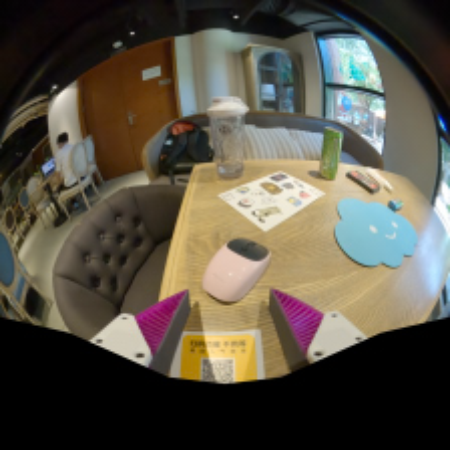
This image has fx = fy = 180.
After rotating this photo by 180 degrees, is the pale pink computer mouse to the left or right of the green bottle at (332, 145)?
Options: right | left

right

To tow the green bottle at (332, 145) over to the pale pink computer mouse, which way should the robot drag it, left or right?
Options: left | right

left

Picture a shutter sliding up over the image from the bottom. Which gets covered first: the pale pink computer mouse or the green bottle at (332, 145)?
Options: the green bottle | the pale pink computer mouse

the pale pink computer mouse

